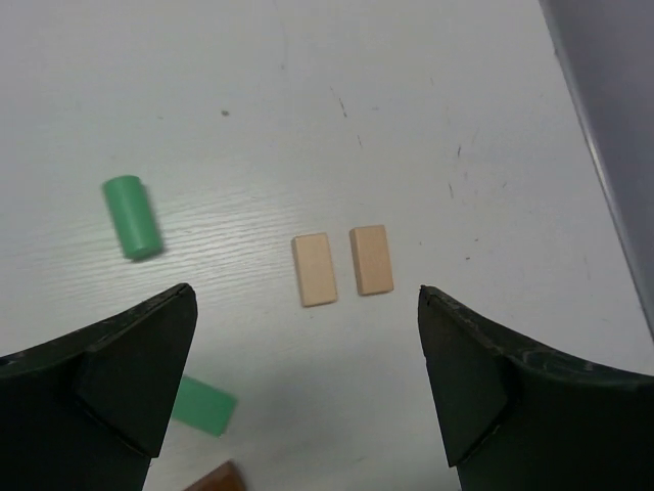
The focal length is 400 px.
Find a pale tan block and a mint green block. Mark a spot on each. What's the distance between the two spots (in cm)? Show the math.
Pale tan block: at (312, 255), depth ≈ 34.0 cm
Mint green block: at (202, 406), depth ≈ 30.4 cm
Offset in the image plane ≈ 14.1 cm
Depth offset = 34.0 - 30.4 = 3.6 cm
Distance = √(offset in the image plane² + depth offset²) = √(14.1² + 3.6²) = 14.6 cm
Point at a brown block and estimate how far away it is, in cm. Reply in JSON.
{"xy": [226, 475], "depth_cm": 29.5}
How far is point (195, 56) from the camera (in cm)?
35.2
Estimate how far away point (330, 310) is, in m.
0.350
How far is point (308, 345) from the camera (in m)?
0.341
